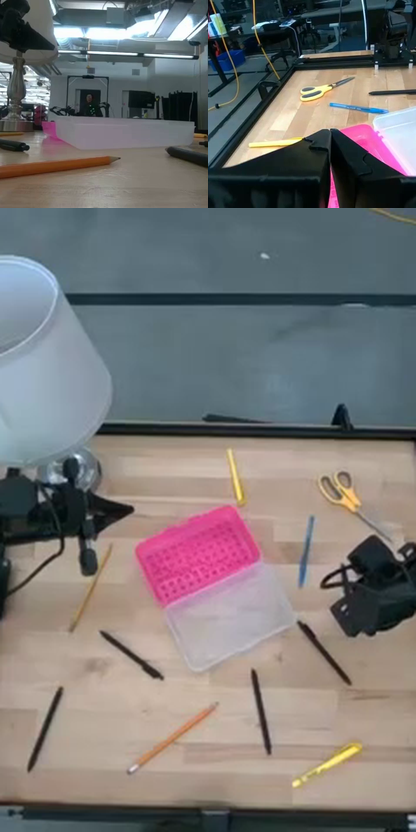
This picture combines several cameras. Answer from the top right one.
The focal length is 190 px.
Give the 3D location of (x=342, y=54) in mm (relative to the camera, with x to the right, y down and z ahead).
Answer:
(128, -208, 788)

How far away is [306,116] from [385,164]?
1.396 feet

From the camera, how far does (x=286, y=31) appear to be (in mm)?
2002

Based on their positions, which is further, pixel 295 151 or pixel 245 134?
pixel 245 134

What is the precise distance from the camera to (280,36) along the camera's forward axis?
7.133 feet

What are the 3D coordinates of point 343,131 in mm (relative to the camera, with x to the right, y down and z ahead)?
(63, 55, 373)

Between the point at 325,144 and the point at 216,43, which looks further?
the point at 216,43

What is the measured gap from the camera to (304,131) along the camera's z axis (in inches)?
17.37

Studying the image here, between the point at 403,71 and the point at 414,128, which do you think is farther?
the point at 403,71

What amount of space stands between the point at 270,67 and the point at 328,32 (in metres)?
1.24

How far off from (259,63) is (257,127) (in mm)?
3340

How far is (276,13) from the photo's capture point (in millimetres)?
3372

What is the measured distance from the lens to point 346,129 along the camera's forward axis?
0.37 metres

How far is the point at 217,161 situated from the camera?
0.38 metres

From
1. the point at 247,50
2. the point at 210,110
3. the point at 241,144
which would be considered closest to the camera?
the point at 241,144

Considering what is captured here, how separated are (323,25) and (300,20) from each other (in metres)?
1.25

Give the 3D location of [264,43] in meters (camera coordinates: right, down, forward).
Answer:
(-0.532, -0.689, 2.117)

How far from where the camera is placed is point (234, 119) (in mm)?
2110

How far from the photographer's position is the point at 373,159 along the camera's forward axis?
0.228 feet

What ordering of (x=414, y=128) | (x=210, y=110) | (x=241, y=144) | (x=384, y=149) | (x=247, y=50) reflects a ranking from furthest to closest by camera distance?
(x=247, y=50), (x=210, y=110), (x=241, y=144), (x=414, y=128), (x=384, y=149)

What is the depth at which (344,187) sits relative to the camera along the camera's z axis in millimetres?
79

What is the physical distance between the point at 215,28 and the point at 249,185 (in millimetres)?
2607

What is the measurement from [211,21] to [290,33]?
38.71 inches
